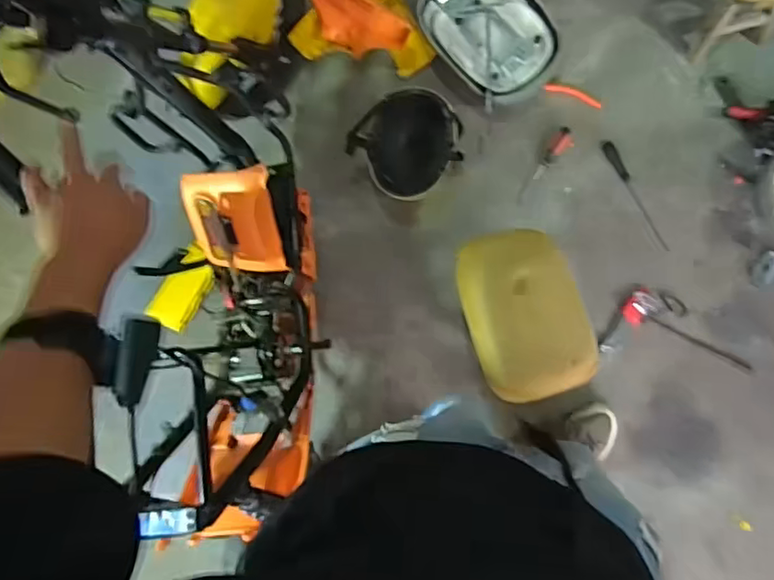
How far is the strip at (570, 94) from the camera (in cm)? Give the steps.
Opposite edges: (544, 85), (601, 103)
Actual size: about 15.0 cm
Apparent size = sqrt((601 - 544)^2 + (103 - 85)^2) = 60 px
Focal length: about 590 px
Depth = focal length * actual size / apparent size = 590 * 15.0 / 60 = 147.5 cm
